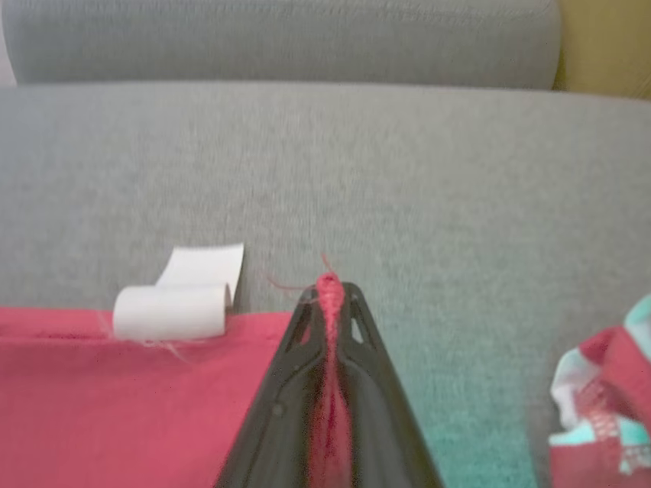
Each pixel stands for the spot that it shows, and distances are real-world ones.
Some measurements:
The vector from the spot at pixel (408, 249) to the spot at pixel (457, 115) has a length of 10 cm.
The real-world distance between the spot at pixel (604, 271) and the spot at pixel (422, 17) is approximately 28 cm.
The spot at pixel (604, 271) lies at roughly 14 cm from the camera.
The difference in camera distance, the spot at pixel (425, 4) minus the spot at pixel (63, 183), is 17 cm.
